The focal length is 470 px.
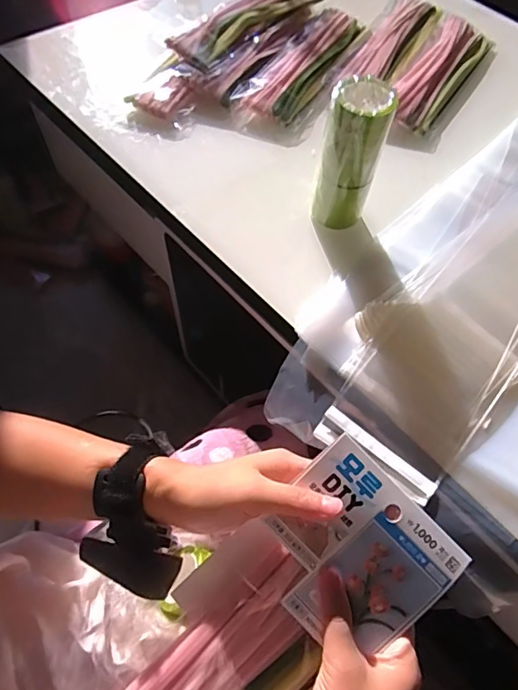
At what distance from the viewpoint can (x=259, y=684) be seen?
28.8 centimetres

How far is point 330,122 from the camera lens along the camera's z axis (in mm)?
489

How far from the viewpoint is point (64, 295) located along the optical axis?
119.2cm

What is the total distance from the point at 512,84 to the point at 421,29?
0.603 feet

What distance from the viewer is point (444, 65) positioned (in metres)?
0.754

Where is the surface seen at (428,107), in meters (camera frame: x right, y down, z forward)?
(0.251, -0.350, 0.703)

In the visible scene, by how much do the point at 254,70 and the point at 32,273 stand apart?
30.34 inches

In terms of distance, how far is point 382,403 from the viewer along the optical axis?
1.486ft

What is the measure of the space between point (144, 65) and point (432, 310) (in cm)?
57.4

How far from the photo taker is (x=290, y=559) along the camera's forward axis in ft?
0.954

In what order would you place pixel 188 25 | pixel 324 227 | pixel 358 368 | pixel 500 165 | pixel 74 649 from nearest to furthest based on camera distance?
pixel 74 649 → pixel 358 368 → pixel 324 227 → pixel 500 165 → pixel 188 25

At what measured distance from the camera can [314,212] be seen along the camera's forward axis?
0.581m

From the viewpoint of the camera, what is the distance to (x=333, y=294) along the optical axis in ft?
1.671

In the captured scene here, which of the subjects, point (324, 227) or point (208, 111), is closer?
point (324, 227)

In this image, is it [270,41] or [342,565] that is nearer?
[342,565]

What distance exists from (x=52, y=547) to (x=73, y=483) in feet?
0.580

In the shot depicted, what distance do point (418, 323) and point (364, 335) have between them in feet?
0.191

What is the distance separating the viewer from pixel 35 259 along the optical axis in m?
1.216

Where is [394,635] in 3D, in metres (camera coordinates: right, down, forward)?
(0.083, 0.177, 0.278)

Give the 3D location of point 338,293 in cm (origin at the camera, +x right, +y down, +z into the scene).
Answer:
(8.7, -5.5, 50.9)

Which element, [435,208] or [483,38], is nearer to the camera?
[435,208]

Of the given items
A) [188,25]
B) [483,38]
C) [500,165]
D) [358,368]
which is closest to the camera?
[358,368]

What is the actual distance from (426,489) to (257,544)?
0.641 ft
